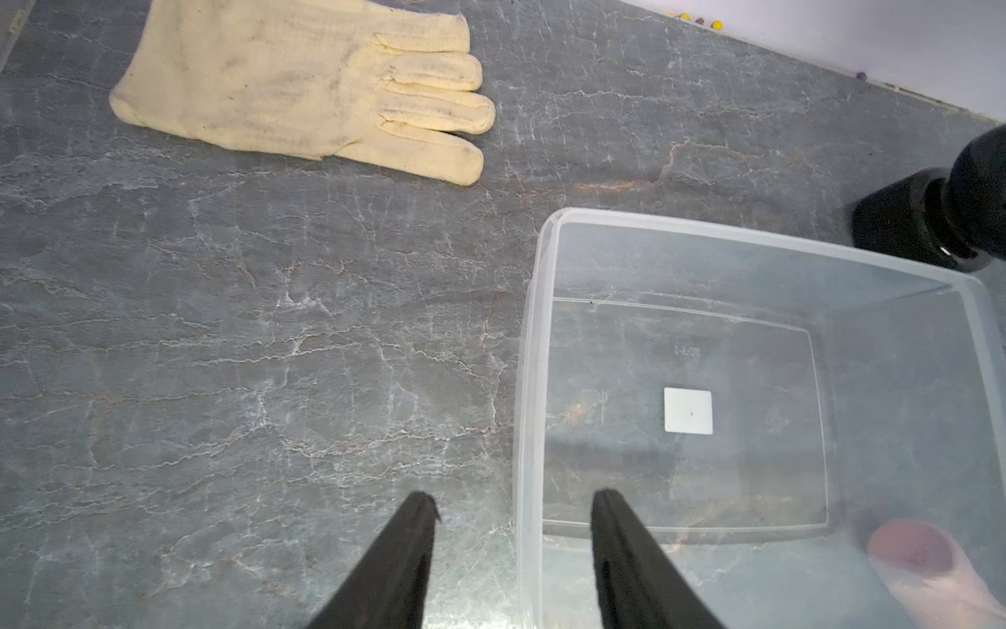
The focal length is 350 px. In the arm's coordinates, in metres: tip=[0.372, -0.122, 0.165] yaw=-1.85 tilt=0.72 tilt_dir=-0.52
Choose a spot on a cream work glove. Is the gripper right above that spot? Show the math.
Cream work glove: at (295, 81)
Where the gripper would land: (461, 443)
Offset right in the picture ≈ -0.126 m
Offset up in the picture ≈ 0.237 m
Picture right, in the arm's axes = (cos(yaw), sin(yaw)) = (cos(-1.85), sin(-1.85)) = (-0.276, -0.961)
Picture up, in the arm's axes = (-sin(yaw), cos(yaw)) = (0.961, -0.276)
Move = offset right · picture right + offset up · picture up = -0.126 · (-0.276, -0.961) + 0.237 · (0.961, -0.276) = (0.263, 0.056) m
Target = tip + move = (0.372, -0.122) + (0.263, 0.056) = (0.635, -0.066) m
Length of the move = √(0.263² + 0.056²) = 0.269 m
Lined up (within 0.02 m)? 0.269 ≥ 0.02, so no
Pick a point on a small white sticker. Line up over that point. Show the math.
Small white sticker: at (688, 411)
Where the gripper would land: (461, 443)
Offset right in the picture ≈ 0.174 m
Offset up in the picture ≈ 0.018 m
Picture right, in the arm's axes = (cos(yaw), sin(yaw)) = (cos(-1.85), sin(-1.85)) = (-0.276, -0.961)
Picture up, in the arm's axes = (-sin(yaw), cos(yaw)) = (0.961, -0.276)
Move = offset right · picture right + offset up · picture up = 0.174 · (-0.276, -0.961) + 0.018 · (0.961, -0.276) = (-0.031, -0.172) m
Target = tip + move = (0.372, -0.122) + (-0.031, -0.172) = (0.341, -0.294) m
Length of the move = √((-0.031)² + (-0.172)²) = 0.175 m
Lined up before moving (within 0.02 m)? 0.175 ≥ 0.02, so no
